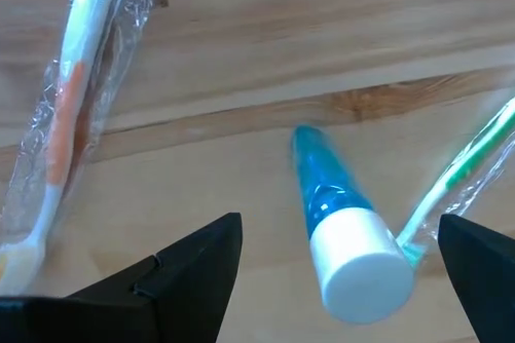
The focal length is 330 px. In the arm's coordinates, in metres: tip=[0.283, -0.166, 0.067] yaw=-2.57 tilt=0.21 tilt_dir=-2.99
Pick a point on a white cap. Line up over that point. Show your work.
White cap: at (338, 254)
Going straight down, the gripper lands at: (338, 230)
Offset right in the image ≈ -0.009 m
Offset up in the image ≈ 0.014 m (as if seen from straight overhead; perspective puts the point's pixel below the landing spot)
Image right, in the arm's axes = (cos(yaw), sin(yaw)) = (cos(-2.57), sin(-2.57)) = (-0.841, -0.541)
Image up, in the arm's axes = (-sin(yaw), cos(yaw)) = (0.541, -0.841)
Move = offset right × image right + offset up × image up = -0.009 × (-0.841, -0.541) + 0.014 × (0.541, -0.841) = (0.015, -0.007) m
Goal = tip + move = (0.283, -0.166) + (0.015, -0.007) = (0.298, -0.173) m
Length of the move = √(0.015² + (-0.007)²) = 0.017 m
Lined up to begin with (within 0.02 m)? 0.017 < 0.02, so yes
